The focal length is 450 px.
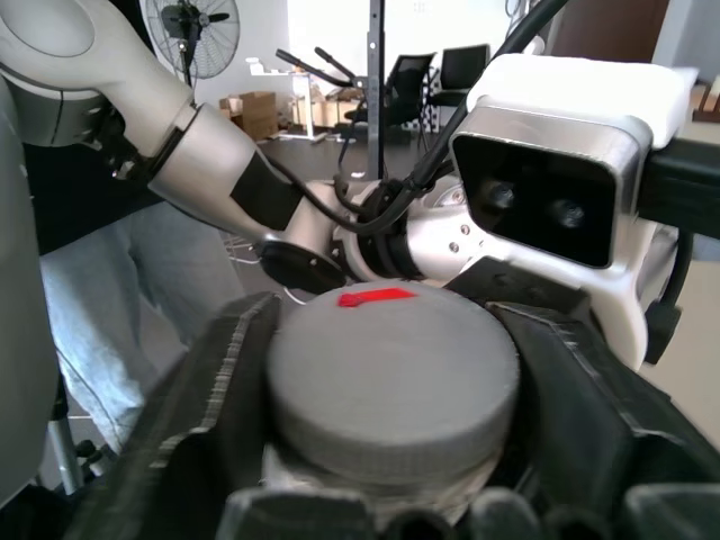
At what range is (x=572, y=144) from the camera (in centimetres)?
9.3

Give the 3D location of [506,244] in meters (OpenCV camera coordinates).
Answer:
(0.047, -0.007, 0.137)

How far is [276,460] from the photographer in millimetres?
74

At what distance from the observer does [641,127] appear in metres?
0.088

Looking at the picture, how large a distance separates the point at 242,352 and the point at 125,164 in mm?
219

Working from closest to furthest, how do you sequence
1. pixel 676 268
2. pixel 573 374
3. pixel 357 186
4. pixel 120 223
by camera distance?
pixel 573 374, pixel 676 268, pixel 357 186, pixel 120 223

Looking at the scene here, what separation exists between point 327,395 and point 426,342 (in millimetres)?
22

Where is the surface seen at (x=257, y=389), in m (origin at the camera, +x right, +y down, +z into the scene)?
(-0.016, 0.020, 0.074)

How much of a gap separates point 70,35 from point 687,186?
10.12 inches

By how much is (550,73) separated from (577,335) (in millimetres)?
63

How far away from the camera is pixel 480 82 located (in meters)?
0.109

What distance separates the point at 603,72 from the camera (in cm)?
9.6

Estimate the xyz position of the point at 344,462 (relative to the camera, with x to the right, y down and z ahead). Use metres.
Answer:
(-0.002, 0.030, 0.069)

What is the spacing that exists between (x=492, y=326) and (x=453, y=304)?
0.040ft

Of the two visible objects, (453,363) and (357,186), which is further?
(357,186)

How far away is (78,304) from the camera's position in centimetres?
78.4

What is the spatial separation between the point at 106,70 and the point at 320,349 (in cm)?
21.8

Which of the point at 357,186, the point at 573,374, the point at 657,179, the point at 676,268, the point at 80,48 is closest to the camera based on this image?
the point at 573,374

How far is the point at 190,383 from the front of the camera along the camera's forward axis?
0.065 meters

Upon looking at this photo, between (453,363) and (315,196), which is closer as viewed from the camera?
(453,363)

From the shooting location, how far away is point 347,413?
2.77 inches

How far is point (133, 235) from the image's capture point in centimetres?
84.1

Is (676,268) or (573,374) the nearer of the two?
(573,374)
